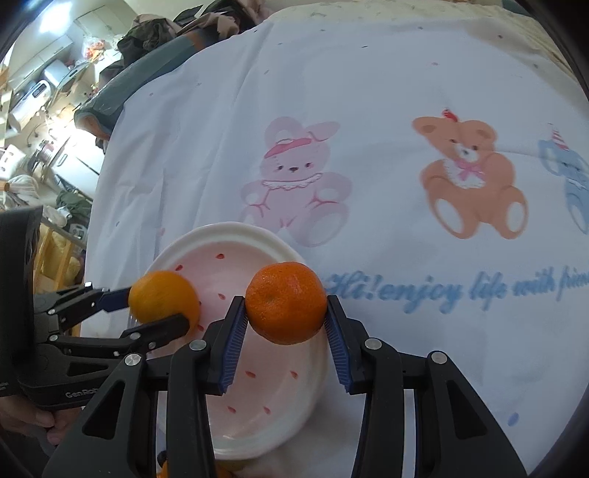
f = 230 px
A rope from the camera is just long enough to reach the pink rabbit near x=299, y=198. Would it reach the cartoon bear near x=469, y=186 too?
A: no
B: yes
B: yes
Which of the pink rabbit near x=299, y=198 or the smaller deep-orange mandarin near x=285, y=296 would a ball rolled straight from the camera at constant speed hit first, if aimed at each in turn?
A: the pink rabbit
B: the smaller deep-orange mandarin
B: the smaller deep-orange mandarin
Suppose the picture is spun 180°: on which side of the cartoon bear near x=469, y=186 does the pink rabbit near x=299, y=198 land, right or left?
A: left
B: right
B: right
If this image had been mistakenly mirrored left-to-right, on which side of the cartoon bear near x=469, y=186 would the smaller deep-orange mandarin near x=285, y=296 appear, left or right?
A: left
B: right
B: right
